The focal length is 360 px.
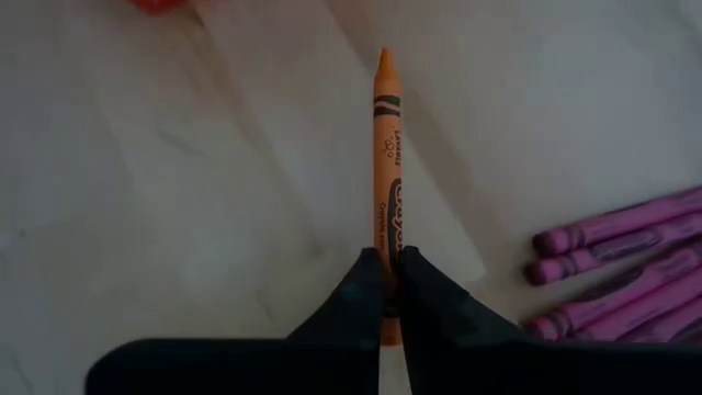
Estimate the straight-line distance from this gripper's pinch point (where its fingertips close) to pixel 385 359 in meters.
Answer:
0.034

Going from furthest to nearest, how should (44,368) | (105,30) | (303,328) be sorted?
(105,30), (44,368), (303,328)

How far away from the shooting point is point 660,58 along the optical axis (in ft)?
0.474

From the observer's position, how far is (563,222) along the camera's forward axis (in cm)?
12.8

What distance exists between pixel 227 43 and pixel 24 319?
11.3 centimetres

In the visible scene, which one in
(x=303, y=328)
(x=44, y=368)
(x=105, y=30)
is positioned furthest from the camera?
(x=105, y=30)

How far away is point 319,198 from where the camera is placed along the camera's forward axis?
0.405 ft

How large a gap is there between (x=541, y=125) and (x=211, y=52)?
12.7 centimetres

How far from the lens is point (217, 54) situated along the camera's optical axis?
0.428 ft

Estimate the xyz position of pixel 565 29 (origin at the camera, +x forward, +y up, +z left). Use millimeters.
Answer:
(144, 69, -86)

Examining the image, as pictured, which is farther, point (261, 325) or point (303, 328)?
point (261, 325)

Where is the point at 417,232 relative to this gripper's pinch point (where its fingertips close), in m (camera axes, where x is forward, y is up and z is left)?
(0.014, 0.007, -0.011)

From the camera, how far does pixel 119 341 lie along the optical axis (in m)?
0.111

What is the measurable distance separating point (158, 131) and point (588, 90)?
16.3 centimetres

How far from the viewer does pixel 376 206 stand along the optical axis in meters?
0.102

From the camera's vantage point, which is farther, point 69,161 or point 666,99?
point 666,99

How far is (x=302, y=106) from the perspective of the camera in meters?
0.129

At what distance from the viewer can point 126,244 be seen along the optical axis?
0.116m

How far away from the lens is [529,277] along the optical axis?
0.124m

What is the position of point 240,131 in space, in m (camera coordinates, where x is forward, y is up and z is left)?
(0.126, 0.024, 0.040)

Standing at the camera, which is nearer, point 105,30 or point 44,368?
point 44,368

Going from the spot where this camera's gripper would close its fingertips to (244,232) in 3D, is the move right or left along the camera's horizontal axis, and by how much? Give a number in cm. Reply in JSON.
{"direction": "left", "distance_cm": 4.8}

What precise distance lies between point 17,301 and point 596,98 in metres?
0.216

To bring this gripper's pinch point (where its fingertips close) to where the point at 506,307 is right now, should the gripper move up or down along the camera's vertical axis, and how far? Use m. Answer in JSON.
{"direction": "down", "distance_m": 0.019}

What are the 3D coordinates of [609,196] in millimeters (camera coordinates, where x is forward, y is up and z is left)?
(131, 1, -95)

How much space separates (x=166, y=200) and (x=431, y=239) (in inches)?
3.60
